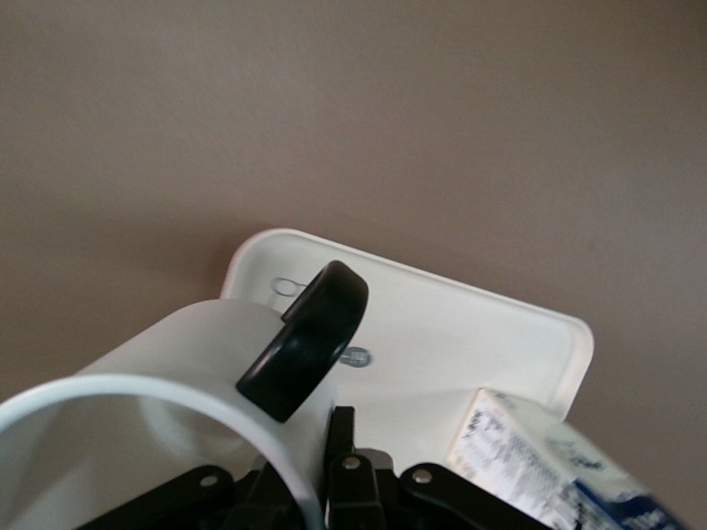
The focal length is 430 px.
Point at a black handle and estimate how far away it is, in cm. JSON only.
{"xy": [304, 342], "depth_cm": 10.3}
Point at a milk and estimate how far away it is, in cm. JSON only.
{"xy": [541, 464], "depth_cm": 28.8}
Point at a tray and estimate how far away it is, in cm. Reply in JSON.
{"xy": [442, 331], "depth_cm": 34.1}
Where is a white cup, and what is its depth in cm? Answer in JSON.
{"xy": [144, 407], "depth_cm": 17.6}
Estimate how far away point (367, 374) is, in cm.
33.3
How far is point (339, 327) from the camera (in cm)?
10.5
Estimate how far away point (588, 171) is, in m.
0.343
